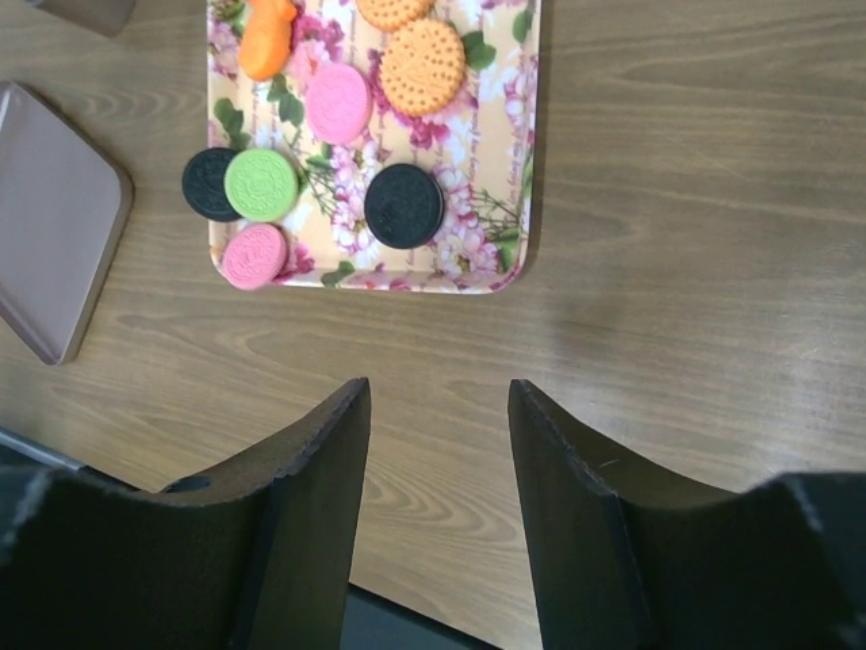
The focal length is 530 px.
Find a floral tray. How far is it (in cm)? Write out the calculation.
Pixel: (476, 145)
Endpoints: (373, 29), (373, 287)
Apparent size = 287 − 29 = 258 px
Physical size ≈ 14.7 cm
Depth = focal length × physical size ÷ apparent size = 530 × 14.7 ÷ 258 = 30.2 cm
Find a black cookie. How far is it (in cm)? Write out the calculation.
Pixel: (403, 202)
Endpoints: (375, 235), (432, 178)
Apparent size = √((432 − 375)² + (235 − 178)²) = 81 px
Physical size ≈ 4.5 cm
Depth = focal length × physical size ÷ apparent size = 530 × 4.5 ÷ 81 = 29.4 cm
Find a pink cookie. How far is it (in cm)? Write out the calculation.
Pixel: (338, 94)
Endpoints: (338, 64), (338, 144)
Apparent size = 144 − 64 = 80 px
Physical size ≈ 4.5 cm
Depth = focal length × physical size ÷ apparent size = 530 × 4.5 ÷ 80 = 29.8 cm
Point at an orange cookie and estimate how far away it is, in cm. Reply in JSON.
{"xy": [422, 73], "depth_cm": 27.7}
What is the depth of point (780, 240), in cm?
23.3
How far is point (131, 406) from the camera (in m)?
0.422
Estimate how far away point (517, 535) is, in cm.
29.6
